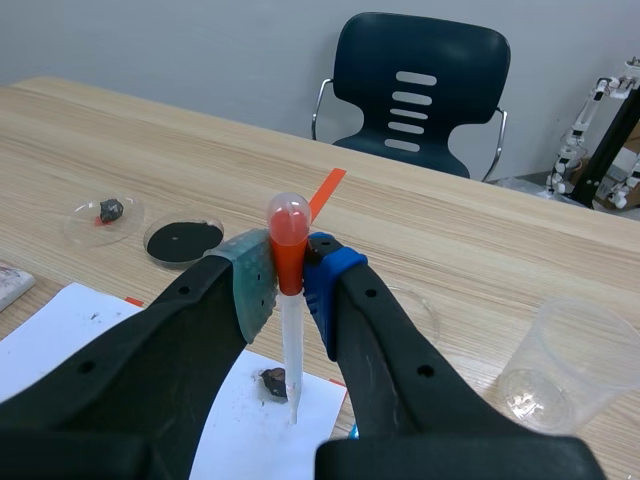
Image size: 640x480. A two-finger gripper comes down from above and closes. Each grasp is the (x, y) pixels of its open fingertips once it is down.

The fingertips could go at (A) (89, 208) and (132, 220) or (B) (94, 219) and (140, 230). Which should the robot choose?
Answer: A

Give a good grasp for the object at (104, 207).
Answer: [[92, 220], [132, 208]]

